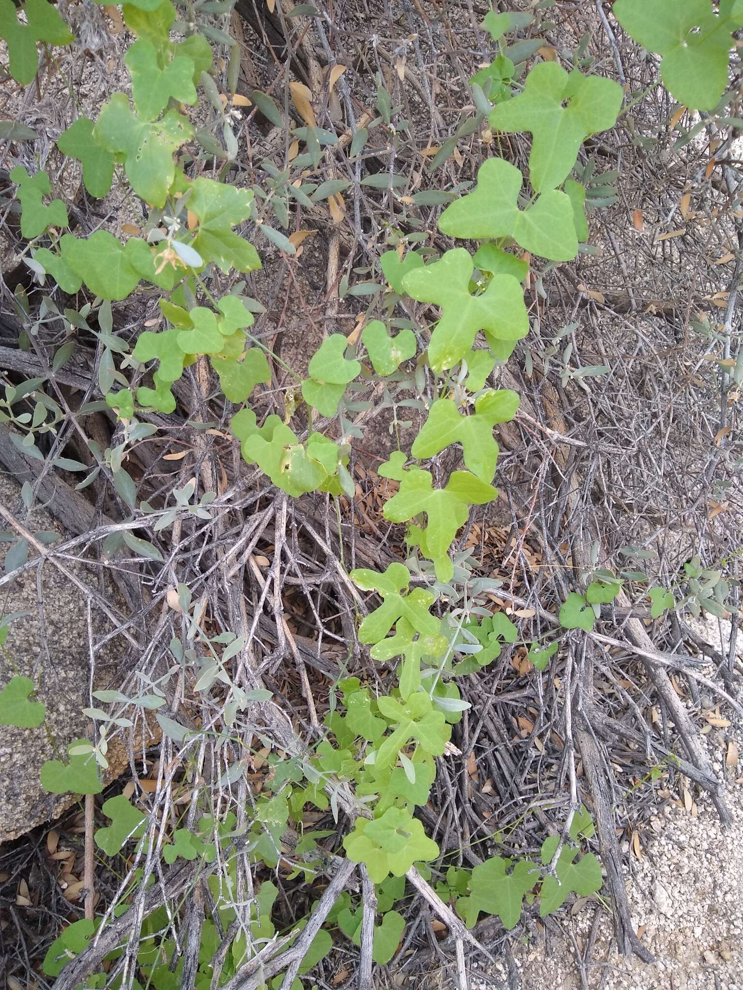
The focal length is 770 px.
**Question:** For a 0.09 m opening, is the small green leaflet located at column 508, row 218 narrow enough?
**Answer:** yes

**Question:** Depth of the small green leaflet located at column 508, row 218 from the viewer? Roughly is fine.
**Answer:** 0.31 m

